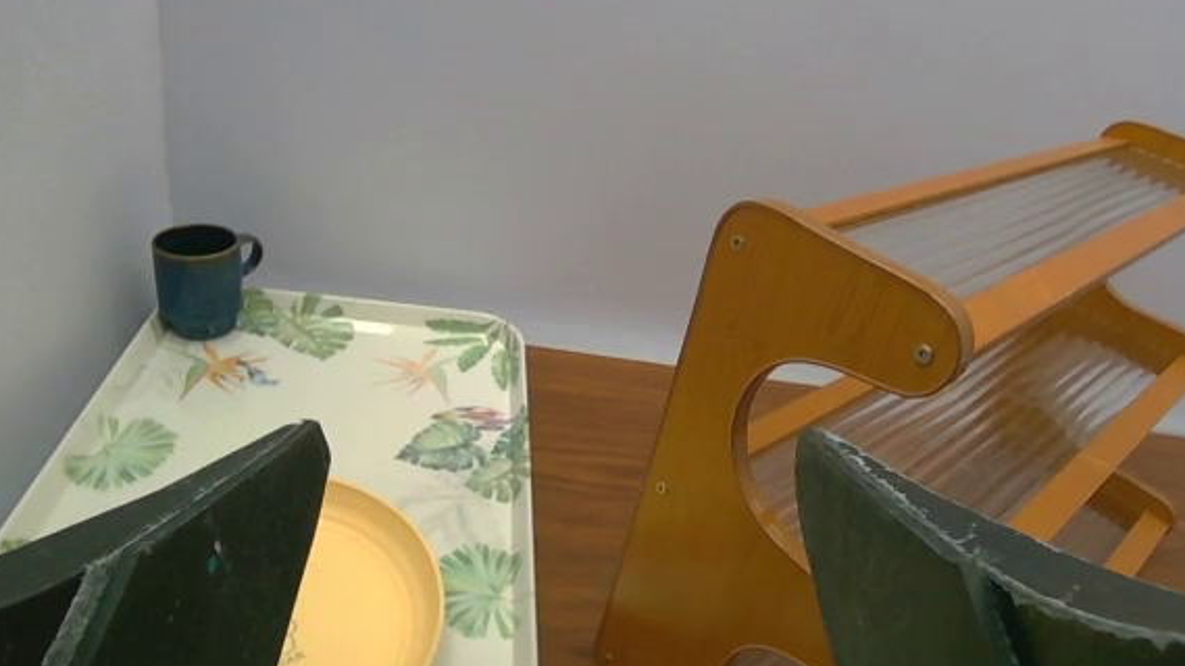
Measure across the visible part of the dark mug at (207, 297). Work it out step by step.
Actual size ≈ 9.2 cm
Edges: (207, 225), (207, 338)
Size in pixels = 338 − 225 = 113 px
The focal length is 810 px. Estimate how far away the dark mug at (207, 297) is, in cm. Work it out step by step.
Depth = focal length × actual size ÷ size in pixels = 810 × 9.2 ÷ 113 = 65.9 cm
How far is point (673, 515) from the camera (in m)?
0.39
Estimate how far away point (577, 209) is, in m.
0.73
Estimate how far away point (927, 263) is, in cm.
34.2
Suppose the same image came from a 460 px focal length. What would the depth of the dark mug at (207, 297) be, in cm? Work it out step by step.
Depth = focal length × actual size ÷ size in pixels = 460 × 9.2 ÷ 113 = 37.5 cm
